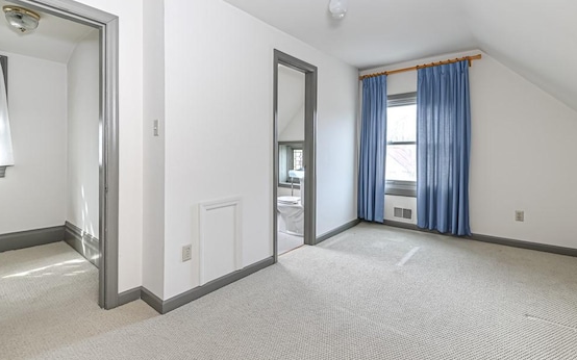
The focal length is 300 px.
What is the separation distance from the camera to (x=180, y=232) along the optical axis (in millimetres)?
2091

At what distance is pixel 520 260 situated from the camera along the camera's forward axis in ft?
9.68

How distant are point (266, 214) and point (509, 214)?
9.10ft

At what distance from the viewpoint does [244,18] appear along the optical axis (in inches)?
97.7

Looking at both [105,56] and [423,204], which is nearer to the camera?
[105,56]

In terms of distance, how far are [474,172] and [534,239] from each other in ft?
3.03

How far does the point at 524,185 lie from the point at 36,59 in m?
5.60

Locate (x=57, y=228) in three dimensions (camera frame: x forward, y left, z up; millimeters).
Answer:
(3589, 2719, -570)

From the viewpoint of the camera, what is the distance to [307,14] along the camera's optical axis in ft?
8.24

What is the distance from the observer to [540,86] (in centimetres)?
307

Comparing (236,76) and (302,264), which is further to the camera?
(302,264)

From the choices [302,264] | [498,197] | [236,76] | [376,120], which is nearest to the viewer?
[236,76]

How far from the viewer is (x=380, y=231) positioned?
3.98 meters

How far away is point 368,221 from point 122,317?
10.9 ft

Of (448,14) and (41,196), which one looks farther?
(41,196)

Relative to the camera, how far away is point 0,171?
321cm

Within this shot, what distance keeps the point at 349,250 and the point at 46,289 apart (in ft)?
8.82

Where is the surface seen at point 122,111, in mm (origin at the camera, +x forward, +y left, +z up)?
(2051, 1127, 464)

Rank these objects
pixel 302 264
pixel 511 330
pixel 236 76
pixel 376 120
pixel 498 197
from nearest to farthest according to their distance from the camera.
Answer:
pixel 511 330 < pixel 236 76 < pixel 302 264 < pixel 498 197 < pixel 376 120

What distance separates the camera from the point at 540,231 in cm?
324

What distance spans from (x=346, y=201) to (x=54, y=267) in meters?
3.26

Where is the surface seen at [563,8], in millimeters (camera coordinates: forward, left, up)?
(1326, -1224, 761)

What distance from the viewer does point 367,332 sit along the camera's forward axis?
178cm
